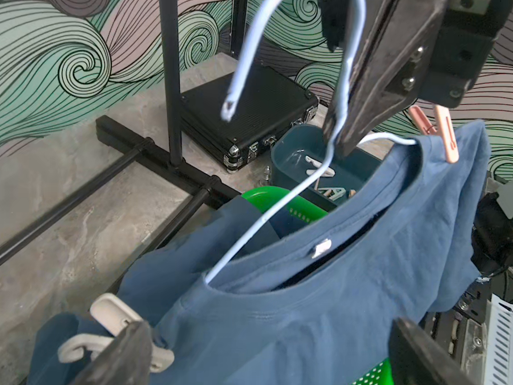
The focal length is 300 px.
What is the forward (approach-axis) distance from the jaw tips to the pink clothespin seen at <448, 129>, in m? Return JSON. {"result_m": 0.168}
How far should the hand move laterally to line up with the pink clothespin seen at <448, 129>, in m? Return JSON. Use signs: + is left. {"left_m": -0.148}
